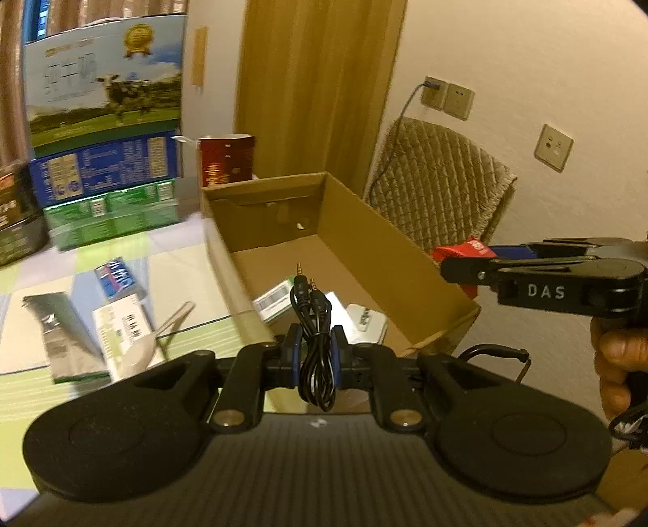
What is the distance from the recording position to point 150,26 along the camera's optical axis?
0.293m

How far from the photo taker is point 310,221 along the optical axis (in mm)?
545

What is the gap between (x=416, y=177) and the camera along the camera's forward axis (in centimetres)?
80.8

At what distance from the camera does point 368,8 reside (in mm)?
632

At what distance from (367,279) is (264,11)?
64.0 centimetres

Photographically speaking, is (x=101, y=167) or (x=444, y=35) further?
(x=444, y=35)

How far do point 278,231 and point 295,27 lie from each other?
525 millimetres

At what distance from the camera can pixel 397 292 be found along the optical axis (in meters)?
0.408

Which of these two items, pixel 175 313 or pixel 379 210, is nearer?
pixel 175 313

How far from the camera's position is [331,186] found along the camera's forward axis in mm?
491

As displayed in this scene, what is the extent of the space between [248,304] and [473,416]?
0.221m

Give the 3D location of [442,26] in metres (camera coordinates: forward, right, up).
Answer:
(0.621, 0.354, 0.663)

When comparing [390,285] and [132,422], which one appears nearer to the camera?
[132,422]

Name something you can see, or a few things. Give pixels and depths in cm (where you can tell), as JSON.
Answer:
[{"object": "coiled black audio cable", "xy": [314, 324]}, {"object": "counter", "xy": [122, 260], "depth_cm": 40.1}]

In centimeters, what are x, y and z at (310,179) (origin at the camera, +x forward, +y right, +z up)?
(48.3, -1.4, 12.9)

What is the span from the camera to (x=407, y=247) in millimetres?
371

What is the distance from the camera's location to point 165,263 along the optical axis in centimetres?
45.6

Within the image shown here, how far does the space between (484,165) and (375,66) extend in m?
0.453
